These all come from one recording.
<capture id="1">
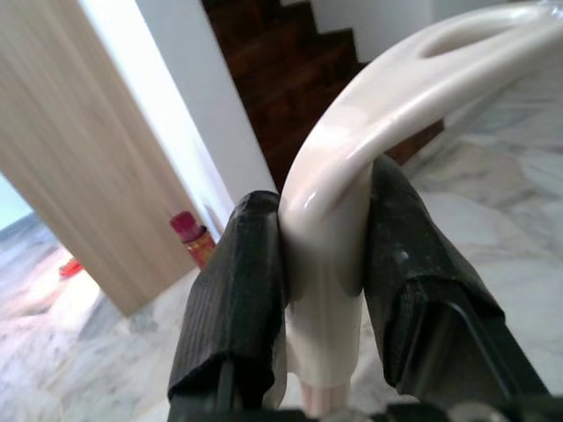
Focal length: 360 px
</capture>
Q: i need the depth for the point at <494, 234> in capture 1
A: Looks like 39.0 inches.
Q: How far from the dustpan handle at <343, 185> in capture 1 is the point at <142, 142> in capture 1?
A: About 46.3 inches, straight-line.
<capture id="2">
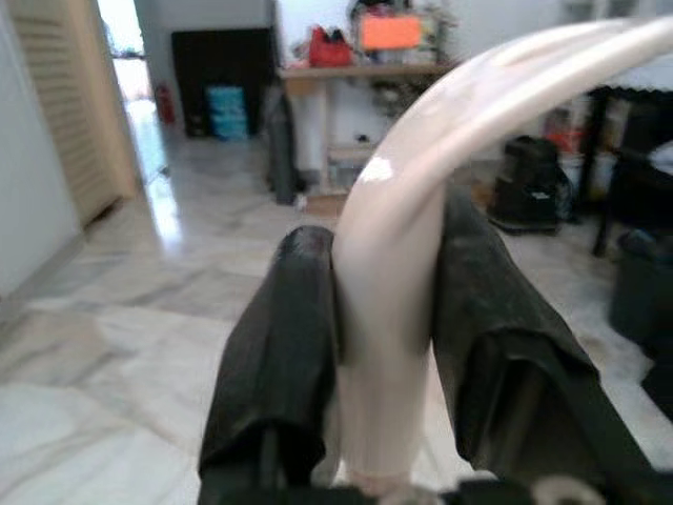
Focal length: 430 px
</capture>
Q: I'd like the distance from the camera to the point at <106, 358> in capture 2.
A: It's roughly 45.3 inches from the lens.
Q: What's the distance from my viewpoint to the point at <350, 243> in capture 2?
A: It's about 2.9 inches away.
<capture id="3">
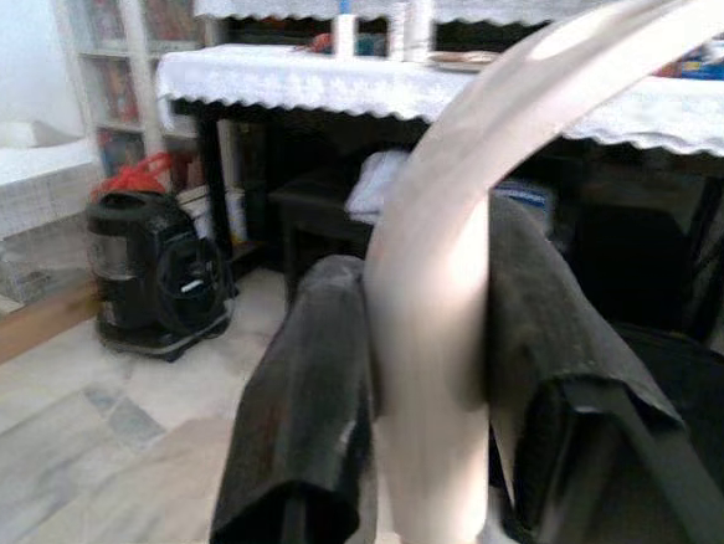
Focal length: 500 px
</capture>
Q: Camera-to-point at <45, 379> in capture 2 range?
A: Around 42.8 inches.
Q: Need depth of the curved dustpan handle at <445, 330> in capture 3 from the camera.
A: Depth: 2.9 inches.
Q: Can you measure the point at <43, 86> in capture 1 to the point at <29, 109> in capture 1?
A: Somewhere around 2.8 inches.
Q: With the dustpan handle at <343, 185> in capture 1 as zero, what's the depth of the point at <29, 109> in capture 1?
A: Roughly 34.6 inches farther from the camera.
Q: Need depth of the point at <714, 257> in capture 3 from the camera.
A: The camera is 39.7 inches from the point at <714, 257> in capture 3.
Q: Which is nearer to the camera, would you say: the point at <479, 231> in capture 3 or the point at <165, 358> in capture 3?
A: The point at <479, 231> in capture 3 is nearer the lens.
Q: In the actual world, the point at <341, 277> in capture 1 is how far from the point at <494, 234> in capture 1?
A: They're about 42.7 inches apart.
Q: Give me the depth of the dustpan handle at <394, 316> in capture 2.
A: The camera is 2.9 inches from the dustpan handle at <394, 316> in capture 2.
